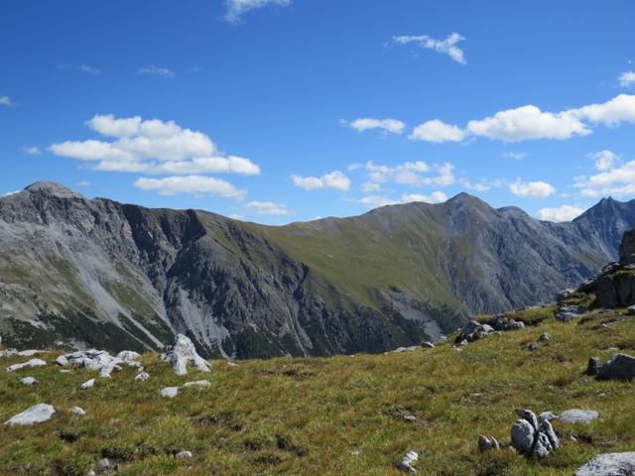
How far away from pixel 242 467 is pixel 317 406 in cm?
565

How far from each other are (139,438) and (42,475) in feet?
9.24

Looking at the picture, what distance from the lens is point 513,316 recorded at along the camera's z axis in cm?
3938

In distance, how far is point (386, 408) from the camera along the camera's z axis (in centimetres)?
1770

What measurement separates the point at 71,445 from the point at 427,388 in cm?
1303

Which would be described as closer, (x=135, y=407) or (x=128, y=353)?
(x=135, y=407)

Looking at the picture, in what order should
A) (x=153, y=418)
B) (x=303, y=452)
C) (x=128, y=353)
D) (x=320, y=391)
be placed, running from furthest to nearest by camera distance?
(x=128, y=353)
(x=320, y=391)
(x=153, y=418)
(x=303, y=452)

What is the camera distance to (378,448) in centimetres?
1383

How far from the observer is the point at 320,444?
14.7 meters

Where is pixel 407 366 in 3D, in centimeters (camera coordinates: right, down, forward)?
(449, 642, 2406)

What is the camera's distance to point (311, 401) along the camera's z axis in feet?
63.3

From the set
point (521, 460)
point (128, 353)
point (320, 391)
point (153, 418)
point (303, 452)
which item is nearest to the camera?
point (521, 460)

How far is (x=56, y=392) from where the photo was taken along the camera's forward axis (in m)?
21.1

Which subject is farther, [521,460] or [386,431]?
[386,431]

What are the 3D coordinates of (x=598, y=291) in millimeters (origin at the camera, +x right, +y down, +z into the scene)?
(22409, 4229, 38375)

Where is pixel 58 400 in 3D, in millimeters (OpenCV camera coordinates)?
(-10832, 6772, 20109)

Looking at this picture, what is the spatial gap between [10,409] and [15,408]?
18cm

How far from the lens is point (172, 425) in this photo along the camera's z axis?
1650 centimetres

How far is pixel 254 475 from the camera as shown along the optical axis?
12.7m

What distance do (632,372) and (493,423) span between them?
20.4 feet

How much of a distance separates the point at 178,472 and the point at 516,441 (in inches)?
343

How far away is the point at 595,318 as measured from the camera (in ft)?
94.9

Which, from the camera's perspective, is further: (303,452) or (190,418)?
(190,418)
